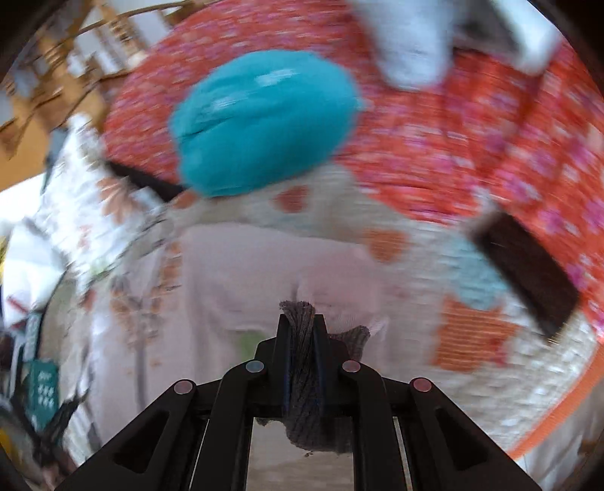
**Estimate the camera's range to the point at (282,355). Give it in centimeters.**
about 8.5 centimeters

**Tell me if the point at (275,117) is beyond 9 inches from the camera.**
yes

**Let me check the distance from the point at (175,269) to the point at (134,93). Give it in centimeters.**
about 42.8 centimeters

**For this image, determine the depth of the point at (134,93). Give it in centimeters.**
about 32.4 centimeters

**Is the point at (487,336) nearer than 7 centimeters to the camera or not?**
no

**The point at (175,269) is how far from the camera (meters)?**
about 0.386 meters

